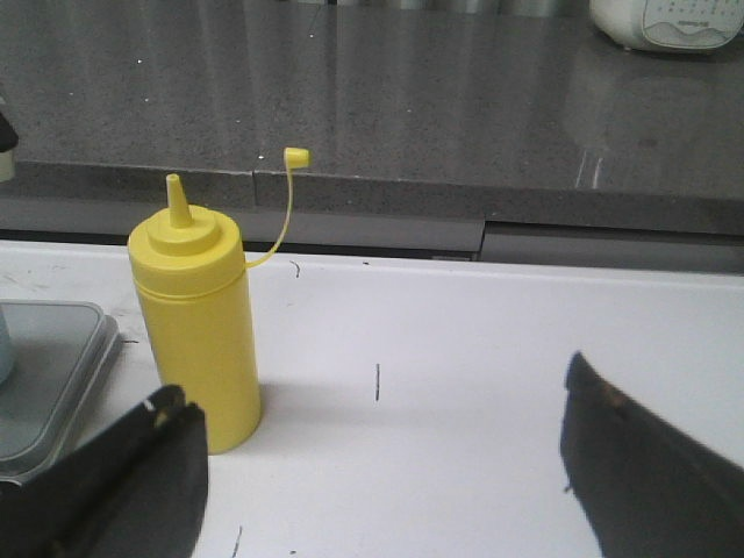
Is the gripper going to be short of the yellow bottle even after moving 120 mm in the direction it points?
yes

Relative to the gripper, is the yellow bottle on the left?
yes

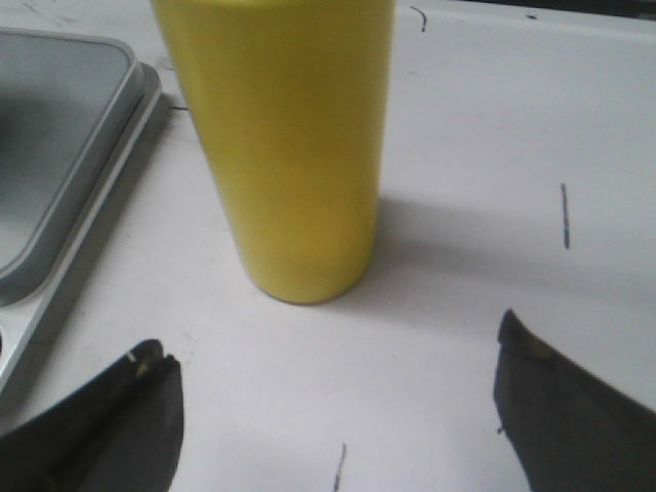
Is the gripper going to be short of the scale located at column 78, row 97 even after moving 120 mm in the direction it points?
yes

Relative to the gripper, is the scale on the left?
yes

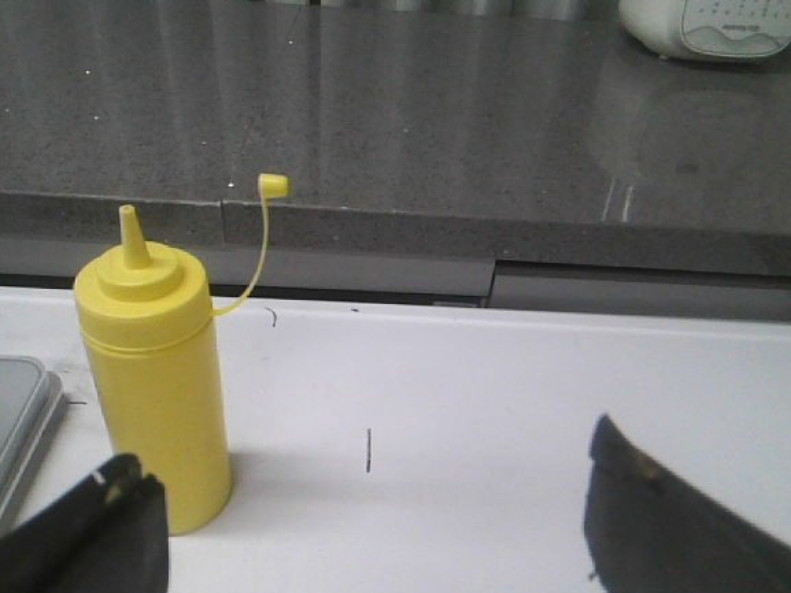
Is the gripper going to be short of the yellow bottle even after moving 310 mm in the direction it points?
no

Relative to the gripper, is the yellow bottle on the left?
yes

